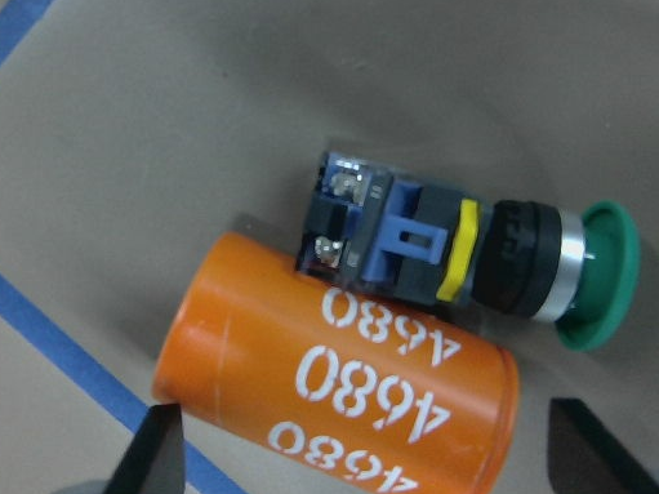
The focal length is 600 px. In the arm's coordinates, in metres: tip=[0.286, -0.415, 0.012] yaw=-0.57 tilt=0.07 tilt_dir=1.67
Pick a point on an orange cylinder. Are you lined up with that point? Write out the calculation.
Orange cylinder: pixel (378, 395)
Going straight down, the gripper lands at: (360, 415)
Offset right in the picture ≈ 0.003 m
Offset up in the picture ≈ 0.015 m
Picture right, in the arm's axes = (cos(yaw), sin(yaw)) = (cos(-0.57), sin(-0.57)) = (0.842, -0.540)
Picture up, in the arm's axes = (-sin(yaw), cos(yaw)) = (0.540, 0.842)
Move = offset right × picture right + offset up × picture up = 0.003 × (0.842, -0.540) + 0.015 × (0.540, 0.842) = (0.011, 0.011) m
Target = tip + move = (0.286, -0.415) + (0.011, 0.011) = (0.297, -0.404) m
Length of the move = √(0.011² + 0.011²) = 0.016 m
Lined up (within 0.02 m)? 0.016 < 0.02, so yes
